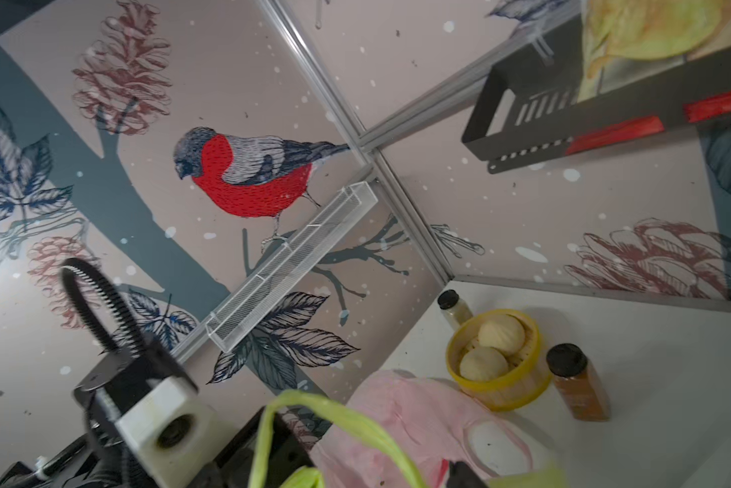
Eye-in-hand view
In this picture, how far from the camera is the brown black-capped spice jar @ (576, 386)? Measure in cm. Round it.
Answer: The camera is 43 centimetres from the brown black-capped spice jar @ (576, 386).
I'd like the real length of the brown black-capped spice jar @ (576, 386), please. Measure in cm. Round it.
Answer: It measures roughly 11 centimetres.
